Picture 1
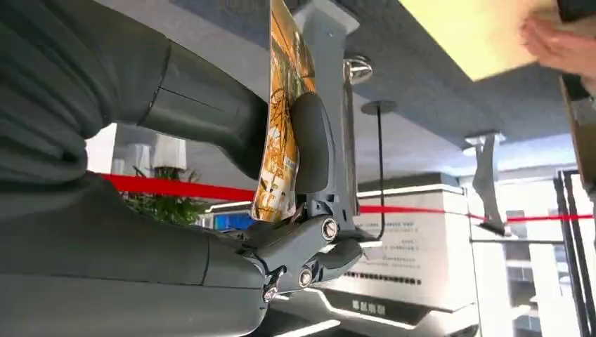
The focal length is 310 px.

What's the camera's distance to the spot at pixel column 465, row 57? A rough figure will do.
421 millimeters
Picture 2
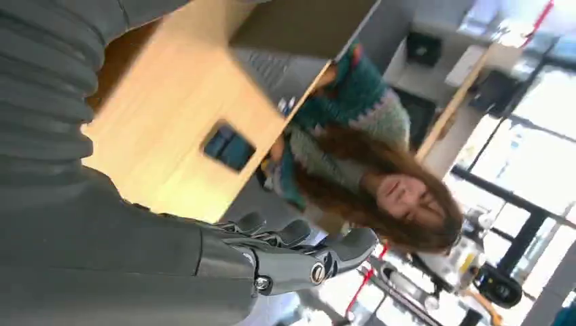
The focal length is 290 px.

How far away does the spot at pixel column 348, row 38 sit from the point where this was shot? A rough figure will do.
300 millimeters
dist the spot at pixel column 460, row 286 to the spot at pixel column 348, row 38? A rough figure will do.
1734 millimeters
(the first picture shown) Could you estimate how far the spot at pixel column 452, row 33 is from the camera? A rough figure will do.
370 millimeters
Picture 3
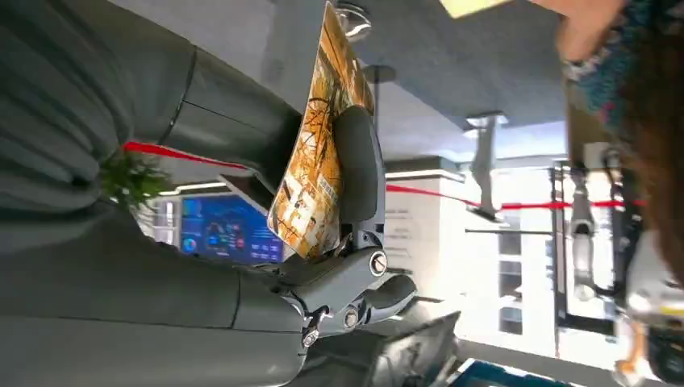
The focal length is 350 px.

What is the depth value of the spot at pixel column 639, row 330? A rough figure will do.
1401 millimeters
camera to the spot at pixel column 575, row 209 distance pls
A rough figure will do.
1619 millimeters
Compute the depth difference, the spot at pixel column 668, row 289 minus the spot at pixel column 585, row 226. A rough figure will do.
-270 millimeters
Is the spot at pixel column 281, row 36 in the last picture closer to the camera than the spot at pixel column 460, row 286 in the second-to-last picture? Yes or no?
yes
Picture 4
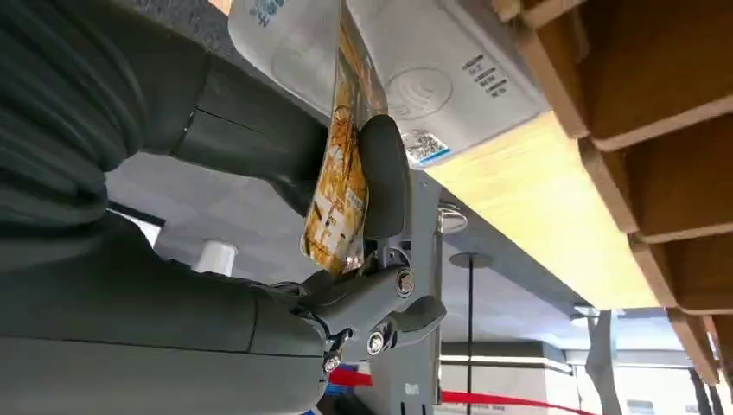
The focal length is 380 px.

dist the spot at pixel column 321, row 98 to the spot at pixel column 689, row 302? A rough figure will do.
143 millimeters
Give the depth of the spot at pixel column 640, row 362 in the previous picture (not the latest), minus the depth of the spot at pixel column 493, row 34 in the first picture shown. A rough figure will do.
1026 millimeters
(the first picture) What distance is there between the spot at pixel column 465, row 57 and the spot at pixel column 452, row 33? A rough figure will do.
68 millimeters
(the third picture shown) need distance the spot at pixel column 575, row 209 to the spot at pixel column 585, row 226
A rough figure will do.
94 millimeters
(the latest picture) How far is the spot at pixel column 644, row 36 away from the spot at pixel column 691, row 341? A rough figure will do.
84 millimeters
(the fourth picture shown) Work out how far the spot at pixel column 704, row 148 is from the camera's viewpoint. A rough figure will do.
79 millimeters
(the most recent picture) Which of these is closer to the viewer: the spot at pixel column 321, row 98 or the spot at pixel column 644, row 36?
the spot at pixel column 644, row 36
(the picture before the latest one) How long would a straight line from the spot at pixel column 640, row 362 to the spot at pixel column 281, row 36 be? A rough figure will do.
1911 millimeters
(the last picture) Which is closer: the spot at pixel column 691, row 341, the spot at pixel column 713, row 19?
the spot at pixel column 713, row 19
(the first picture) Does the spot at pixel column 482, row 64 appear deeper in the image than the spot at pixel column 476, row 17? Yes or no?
yes
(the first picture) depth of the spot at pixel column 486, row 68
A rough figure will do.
449 millimeters
